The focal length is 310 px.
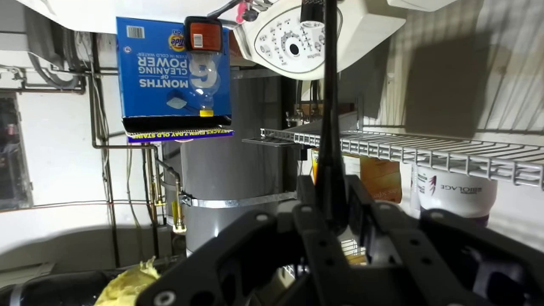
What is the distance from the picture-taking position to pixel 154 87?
2.570 feet

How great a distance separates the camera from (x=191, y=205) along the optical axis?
48.54 inches

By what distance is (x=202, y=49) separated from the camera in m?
0.770

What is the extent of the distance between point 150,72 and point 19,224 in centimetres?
156.4

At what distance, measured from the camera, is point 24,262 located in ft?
5.698

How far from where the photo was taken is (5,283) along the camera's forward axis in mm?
1631

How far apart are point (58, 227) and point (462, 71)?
2.061 meters

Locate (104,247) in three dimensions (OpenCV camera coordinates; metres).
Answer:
(-1.012, 0.546, 1.856)

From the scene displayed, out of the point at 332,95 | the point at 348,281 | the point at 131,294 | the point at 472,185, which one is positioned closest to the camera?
the point at 348,281

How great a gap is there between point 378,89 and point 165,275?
907 mm

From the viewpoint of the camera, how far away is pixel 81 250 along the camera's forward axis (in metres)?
1.820

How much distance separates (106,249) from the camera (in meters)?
1.860

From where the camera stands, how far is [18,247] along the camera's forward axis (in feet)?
5.666

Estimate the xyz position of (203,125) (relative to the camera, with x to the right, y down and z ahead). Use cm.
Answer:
(-19.0, -8.1, 84.0)

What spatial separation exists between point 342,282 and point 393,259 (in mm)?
31

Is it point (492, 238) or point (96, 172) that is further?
point (96, 172)

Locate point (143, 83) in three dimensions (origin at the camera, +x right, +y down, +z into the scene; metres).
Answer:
(-0.325, -0.178, 0.772)

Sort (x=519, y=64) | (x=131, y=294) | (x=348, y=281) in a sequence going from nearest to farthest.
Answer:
(x=348, y=281), (x=519, y=64), (x=131, y=294)

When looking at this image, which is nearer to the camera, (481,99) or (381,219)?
(381,219)

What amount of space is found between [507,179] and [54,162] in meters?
2.054

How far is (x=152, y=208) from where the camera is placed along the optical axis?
1.876 m

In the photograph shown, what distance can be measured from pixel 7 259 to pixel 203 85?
1.734 m

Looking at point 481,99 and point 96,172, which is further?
point 96,172
